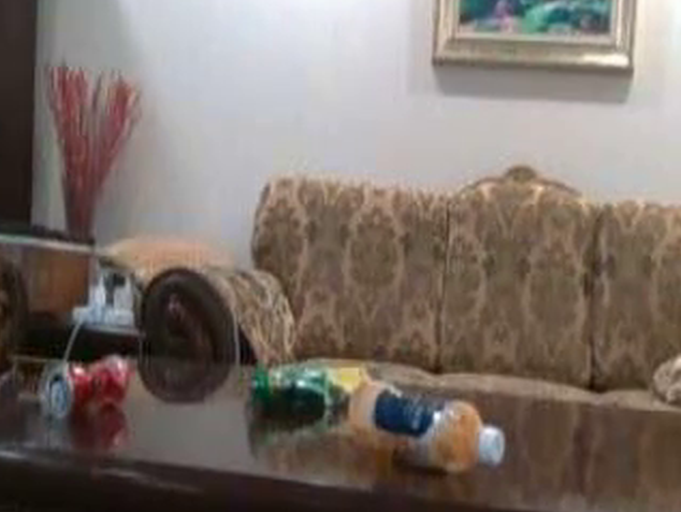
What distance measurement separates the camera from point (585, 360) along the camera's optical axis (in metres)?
2.39

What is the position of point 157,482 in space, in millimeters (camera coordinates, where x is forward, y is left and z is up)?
(791, 206, -193)

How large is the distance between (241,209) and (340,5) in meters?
0.77

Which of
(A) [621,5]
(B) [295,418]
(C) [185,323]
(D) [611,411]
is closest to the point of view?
(B) [295,418]

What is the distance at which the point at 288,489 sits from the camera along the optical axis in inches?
30.17

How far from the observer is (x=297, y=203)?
270.3cm

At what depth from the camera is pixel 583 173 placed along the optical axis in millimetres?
2764

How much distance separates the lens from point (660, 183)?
106.22 inches

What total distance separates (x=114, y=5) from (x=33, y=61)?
1.373 feet

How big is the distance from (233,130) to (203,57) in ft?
0.90

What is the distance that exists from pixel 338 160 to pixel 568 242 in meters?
1.00

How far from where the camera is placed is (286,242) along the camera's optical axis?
8.783 ft

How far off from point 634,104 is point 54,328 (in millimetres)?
2225

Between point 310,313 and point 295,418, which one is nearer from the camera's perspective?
point 295,418

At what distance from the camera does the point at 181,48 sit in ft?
10.21

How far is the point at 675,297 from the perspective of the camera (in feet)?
7.66

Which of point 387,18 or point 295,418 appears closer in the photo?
point 295,418

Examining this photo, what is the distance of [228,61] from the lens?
3.07 m

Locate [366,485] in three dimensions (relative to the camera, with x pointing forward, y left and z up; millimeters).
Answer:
(768, -30, -192)

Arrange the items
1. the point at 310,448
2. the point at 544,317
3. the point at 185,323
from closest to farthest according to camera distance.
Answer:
the point at 310,448 → the point at 185,323 → the point at 544,317

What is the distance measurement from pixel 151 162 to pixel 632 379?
2.09 meters

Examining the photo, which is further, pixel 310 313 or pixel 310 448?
pixel 310 313

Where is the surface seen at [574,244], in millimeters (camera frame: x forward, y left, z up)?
(2486, -851, 31)
